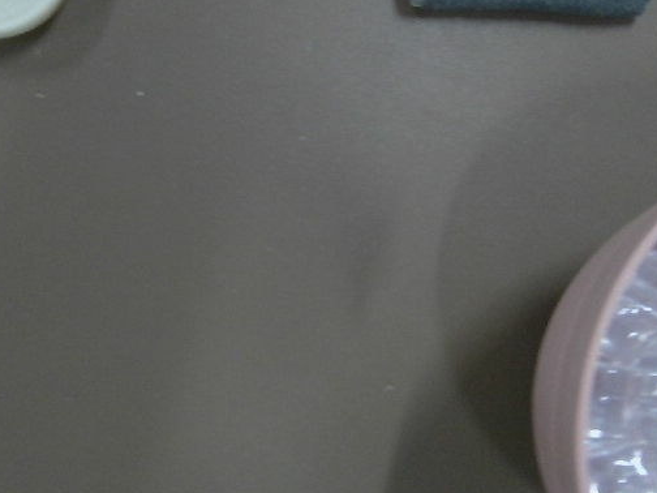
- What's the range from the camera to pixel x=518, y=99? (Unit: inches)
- ~11.7 inches
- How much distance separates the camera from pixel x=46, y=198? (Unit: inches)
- ~10.2 inches
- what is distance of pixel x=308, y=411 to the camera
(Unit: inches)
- ~10.7 inches
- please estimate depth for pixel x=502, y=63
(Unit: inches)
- ~11.7 inches
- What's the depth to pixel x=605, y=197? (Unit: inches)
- ~11.9 inches
